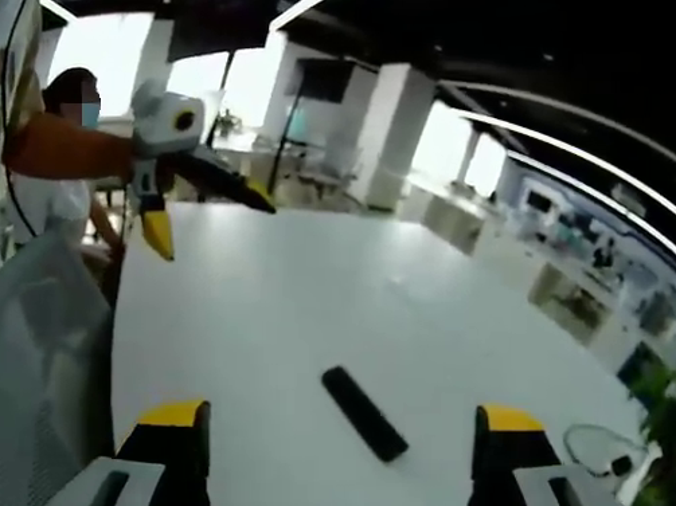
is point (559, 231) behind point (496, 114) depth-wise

no

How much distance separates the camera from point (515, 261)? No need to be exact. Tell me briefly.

Depth: 2.3 m.

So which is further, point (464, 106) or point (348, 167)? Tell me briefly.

Point (464, 106) is more distant.

